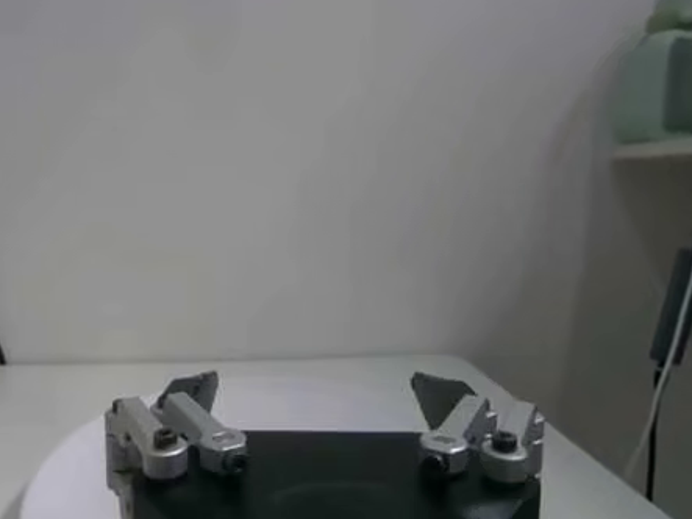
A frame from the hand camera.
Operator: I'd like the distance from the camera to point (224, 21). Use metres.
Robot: Somewhere near 0.596 meters.
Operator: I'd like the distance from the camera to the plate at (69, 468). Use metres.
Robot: Somewhere near 0.350 meters.
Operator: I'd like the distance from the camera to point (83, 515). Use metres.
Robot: Somewhere near 0.315 meters.
